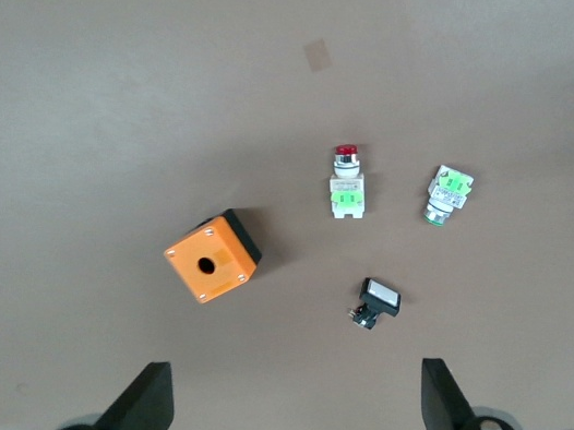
how far do I still have to push forward to be even with the orange box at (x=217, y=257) Answer: Roughly 311 mm.
How far must the arm move sideways so the gripper is aligned with the orange box? Answer: Left by 113 mm.
